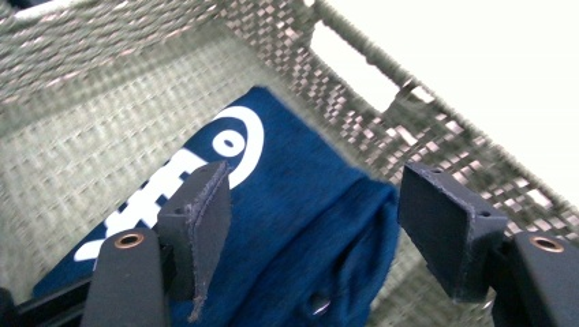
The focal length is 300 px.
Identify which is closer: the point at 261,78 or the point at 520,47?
the point at 261,78

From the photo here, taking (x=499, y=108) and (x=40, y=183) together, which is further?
(x=499, y=108)

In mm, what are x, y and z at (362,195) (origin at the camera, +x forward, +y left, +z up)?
(208, -51, -22)

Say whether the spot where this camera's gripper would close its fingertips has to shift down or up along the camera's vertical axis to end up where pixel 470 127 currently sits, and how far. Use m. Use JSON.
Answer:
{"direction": "up", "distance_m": 0.028}

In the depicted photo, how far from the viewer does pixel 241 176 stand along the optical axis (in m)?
0.223

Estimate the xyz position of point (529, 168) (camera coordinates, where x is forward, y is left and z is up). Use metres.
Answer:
(0.157, -0.128, -0.002)

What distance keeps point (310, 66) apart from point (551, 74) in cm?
32.6

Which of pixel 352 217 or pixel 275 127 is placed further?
pixel 275 127

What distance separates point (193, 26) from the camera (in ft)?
1.074

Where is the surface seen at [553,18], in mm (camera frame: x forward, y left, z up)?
(415, -371, 205)

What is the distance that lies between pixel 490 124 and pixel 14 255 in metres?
0.435

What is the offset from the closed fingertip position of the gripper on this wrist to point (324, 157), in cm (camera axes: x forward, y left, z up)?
(12.2, -1.8, 1.2)

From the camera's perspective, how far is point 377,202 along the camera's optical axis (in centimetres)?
20.0

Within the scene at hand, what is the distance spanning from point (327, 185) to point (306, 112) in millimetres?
101

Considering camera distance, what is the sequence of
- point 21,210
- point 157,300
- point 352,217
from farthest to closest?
point 21,210 > point 352,217 > point 157,300

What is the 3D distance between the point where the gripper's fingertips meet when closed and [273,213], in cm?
10.4

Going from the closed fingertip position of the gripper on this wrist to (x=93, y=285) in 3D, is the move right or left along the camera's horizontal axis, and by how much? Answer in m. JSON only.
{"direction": "left", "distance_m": 0.045}

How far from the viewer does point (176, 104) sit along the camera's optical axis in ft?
0.942

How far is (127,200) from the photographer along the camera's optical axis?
0.223 metres

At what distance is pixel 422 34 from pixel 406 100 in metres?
0.236

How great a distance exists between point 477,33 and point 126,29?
1.369ft

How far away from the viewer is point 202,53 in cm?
31.7

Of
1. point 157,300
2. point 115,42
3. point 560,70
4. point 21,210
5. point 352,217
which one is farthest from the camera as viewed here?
point 560,70

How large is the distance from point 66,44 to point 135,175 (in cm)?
13.5

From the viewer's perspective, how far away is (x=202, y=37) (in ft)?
1.071

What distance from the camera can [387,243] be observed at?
0.195 m

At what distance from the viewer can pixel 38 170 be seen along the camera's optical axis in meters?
0.246
